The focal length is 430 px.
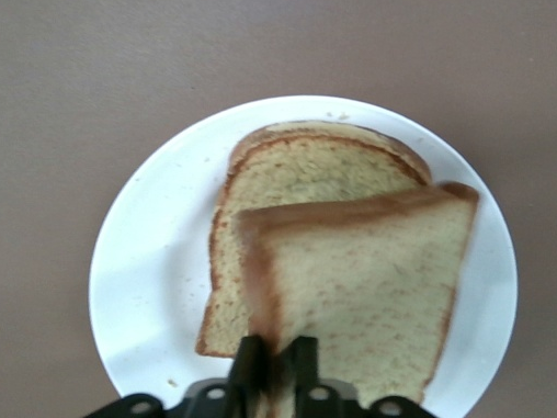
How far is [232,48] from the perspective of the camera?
0.740 feet

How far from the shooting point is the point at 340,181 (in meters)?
0.198

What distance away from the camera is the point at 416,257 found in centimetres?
16.6

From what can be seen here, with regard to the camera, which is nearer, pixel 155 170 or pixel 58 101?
pixel 155 170

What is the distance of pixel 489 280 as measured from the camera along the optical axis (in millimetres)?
221

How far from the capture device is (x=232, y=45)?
0.225 m

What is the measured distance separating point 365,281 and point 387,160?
0.209ft

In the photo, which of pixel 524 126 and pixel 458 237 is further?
pixel 524 126

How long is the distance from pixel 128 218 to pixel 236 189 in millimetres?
58

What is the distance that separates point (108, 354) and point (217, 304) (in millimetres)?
65

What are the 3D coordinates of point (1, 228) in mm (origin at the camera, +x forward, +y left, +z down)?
(254, 159, 11)

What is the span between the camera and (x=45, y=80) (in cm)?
23.3

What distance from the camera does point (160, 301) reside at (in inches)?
9.23

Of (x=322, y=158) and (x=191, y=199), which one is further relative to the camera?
(x=191, y=199)

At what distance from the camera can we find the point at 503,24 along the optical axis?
0.216 metres

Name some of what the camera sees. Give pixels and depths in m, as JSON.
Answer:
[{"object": "plate", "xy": [148, 262], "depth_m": 0.227}]

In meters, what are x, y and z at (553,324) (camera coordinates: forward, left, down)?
(0.257, -0.175, 0.074)

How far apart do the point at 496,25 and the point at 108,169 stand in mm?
225
